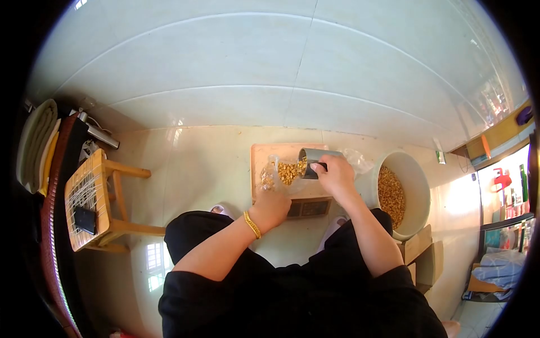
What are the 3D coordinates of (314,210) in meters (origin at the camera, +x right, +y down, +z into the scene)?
(0.166, 0.158, 0.721)

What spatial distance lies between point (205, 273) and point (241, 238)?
0.088m

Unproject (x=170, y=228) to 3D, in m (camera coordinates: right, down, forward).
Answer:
(-0.209, 0.110, 0.290)

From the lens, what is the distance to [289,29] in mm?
349

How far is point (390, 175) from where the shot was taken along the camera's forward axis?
2.122ft

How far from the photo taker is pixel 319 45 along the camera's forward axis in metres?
0.398

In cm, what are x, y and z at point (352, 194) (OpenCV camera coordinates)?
(15.7, 4.3, 32.9)

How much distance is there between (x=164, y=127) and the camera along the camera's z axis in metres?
0.813

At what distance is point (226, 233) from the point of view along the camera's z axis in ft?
0.915

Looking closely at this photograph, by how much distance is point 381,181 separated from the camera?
649mm

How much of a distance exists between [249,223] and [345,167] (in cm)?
22.6

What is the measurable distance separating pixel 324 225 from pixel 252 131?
0.571 meters

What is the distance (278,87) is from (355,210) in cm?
50.5

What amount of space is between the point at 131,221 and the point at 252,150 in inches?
28.99

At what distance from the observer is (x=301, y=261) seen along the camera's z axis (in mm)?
690

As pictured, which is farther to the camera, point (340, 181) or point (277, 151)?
point (277, 151)

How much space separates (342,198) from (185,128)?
83.7 centimetres

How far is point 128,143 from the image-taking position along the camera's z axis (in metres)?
0.773

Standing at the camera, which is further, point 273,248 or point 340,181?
point 273,248

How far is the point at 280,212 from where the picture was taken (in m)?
0.356
